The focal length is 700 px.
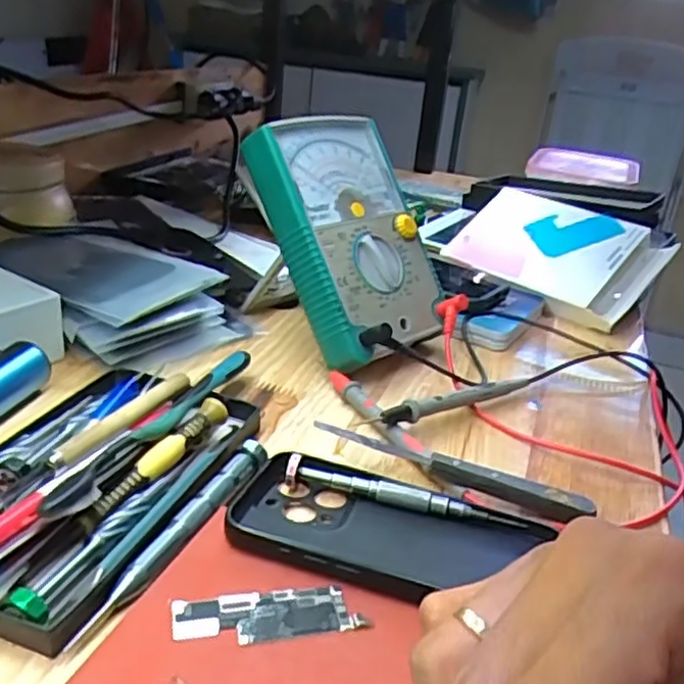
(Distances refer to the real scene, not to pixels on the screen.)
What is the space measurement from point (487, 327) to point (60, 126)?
1.554 ft

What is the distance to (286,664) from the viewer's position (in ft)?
0.83

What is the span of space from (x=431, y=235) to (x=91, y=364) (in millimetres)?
406

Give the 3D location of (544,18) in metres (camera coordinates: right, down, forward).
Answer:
(0.665, -1.061, 2.301)

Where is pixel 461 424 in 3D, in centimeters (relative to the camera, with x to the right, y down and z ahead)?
(7.3, 5.0, 42.8)

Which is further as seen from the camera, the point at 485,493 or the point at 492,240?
the point at 492,240

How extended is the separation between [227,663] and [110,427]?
0.13 metres

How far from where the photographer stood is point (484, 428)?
1.396ft

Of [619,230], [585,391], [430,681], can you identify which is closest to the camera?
[430,681]

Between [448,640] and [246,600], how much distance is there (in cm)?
11.2

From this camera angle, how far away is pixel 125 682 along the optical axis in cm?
24.0

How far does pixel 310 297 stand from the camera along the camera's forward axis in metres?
0.45

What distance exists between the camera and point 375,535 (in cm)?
32.1

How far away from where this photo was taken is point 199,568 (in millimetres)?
293

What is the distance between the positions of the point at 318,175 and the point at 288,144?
0.03 m

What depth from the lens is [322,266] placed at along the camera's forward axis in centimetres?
43.9

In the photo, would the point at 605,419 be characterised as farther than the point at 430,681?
Yes

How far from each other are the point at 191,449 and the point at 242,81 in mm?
807

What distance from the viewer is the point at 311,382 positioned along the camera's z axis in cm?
45.3

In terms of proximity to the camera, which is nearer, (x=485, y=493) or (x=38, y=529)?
(x=38, y=529)

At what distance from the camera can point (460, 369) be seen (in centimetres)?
50.4

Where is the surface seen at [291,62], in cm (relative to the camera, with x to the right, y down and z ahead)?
(-12.8, -70.7, 177.5)

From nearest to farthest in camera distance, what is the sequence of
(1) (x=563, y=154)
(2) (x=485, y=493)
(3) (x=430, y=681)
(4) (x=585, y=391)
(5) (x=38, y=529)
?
(3) (x=430, y=681) → (5) (x=38, y=529) → (2) (x=485, y=493) → (4) (x=585, y=391) → (1) (x=563, y=154)
